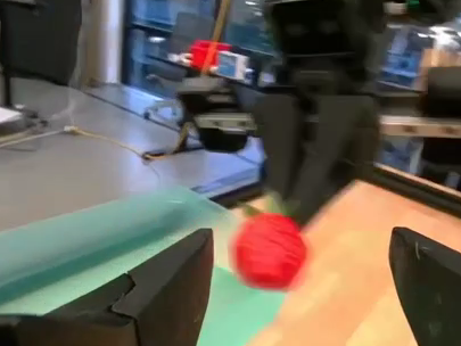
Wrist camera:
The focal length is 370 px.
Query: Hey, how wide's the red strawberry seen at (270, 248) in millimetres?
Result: 28 millimeters.
